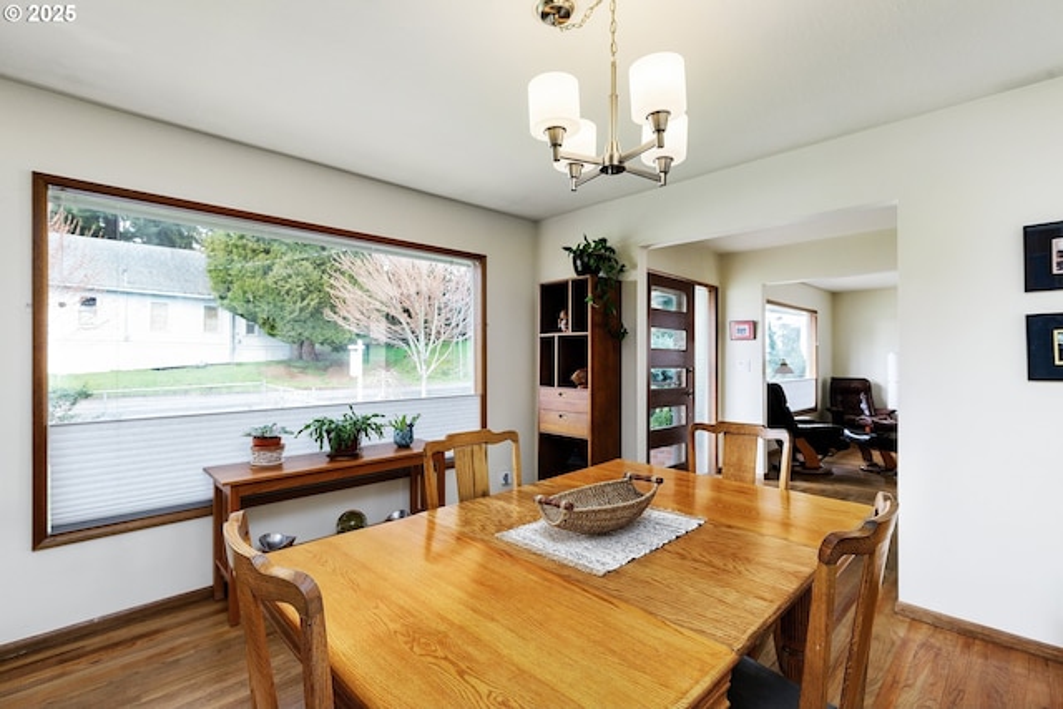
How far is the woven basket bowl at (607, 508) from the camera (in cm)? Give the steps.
Endpoints: (539, 512), (663, 481)
Real size ~ 36.9 cm
Size in pixels = sqrt((663 - 539)**2 + (512 - 481)**2) = 128 px
Focal length ~ 490 px
Distance from the camera = focal length * real size / size in pixels = 490 * 36.9 / 128 = 141.3 cm
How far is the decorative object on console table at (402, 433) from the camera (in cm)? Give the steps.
Endpoints: (404, 414), (404, 448)
Real size ~ 22.4 cm
Size in pixels = 448 - 414 = 34 px
Distance from the camera = focal length * real size / size in pixels = 490 * 22.4 / 34 = 322.8 cm
